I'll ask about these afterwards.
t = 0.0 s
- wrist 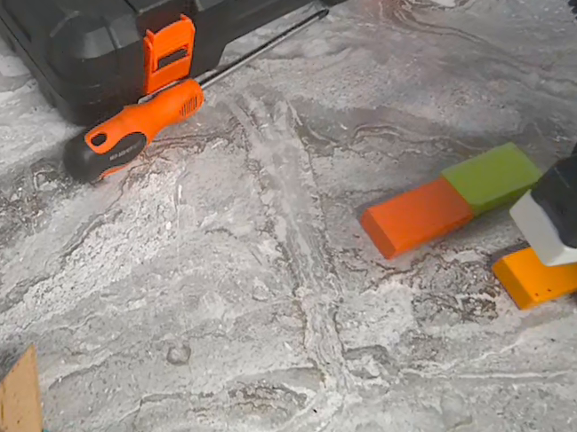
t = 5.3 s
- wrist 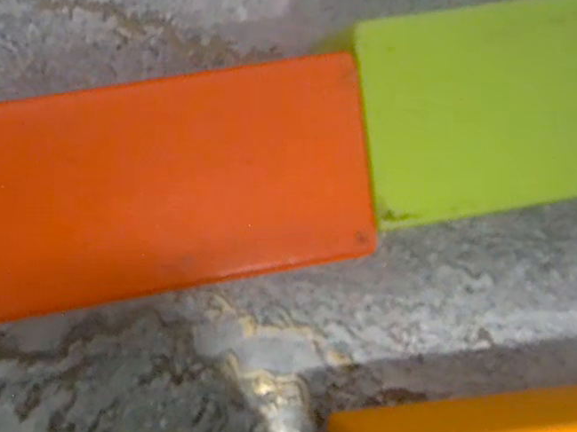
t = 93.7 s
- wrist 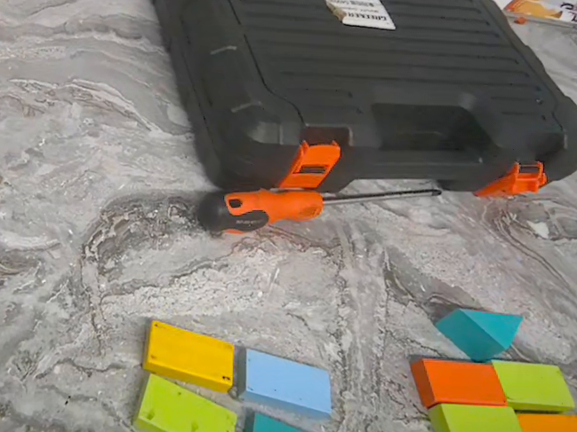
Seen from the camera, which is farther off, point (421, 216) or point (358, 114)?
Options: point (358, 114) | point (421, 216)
point (421, 216)
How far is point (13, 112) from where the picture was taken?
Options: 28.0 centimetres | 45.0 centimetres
45.0 centimetres
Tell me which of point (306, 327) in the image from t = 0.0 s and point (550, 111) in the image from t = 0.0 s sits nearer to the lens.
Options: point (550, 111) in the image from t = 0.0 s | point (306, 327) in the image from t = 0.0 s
point (306, 327) in the image from t = 0.0 s
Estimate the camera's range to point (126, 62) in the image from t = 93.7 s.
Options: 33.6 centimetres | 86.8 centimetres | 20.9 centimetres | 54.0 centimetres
54.0 centimetres
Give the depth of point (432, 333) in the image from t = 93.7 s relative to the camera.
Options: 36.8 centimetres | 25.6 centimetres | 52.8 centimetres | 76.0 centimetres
52.8 centimetres
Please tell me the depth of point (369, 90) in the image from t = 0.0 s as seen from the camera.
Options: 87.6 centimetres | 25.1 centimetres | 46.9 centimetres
46.9 centimetres
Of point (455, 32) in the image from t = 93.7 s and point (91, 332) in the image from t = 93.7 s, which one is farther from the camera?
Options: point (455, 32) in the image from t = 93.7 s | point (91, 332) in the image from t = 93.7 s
point (455, 32) in the image from t = 93.7 s
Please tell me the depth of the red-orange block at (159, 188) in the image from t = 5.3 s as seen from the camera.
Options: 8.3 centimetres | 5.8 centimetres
8.3 centimetres
